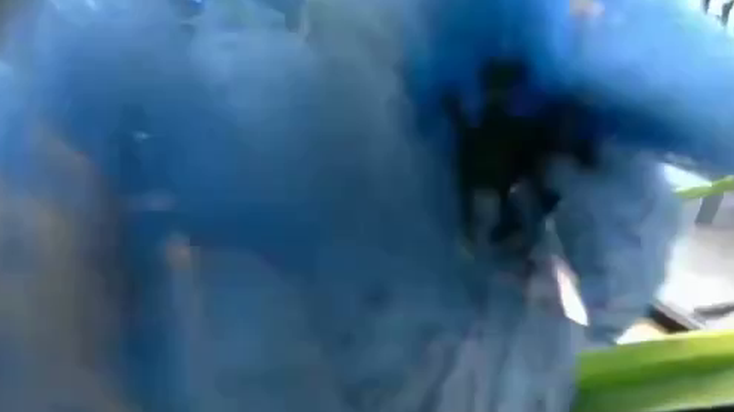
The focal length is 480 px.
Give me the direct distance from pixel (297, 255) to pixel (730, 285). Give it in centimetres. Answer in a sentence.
The distance of pixel (297, 255) from pixel (730, 285) is about 269.5 centimetres.

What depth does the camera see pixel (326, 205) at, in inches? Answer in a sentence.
From the lens, pixel (326, 205) is about 2.4 inches away.

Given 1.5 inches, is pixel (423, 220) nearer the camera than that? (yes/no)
No.

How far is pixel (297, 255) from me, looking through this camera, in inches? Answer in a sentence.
Pixel (297, 255) sits 2.4 inches from the camera.

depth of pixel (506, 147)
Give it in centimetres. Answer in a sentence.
The range from the camera to pixel (506, 147) is 7.3 centimetres.

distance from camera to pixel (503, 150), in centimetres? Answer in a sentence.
Seen from the camera, pixel (503, 150) lies at a depth of 7.3 centimetres.

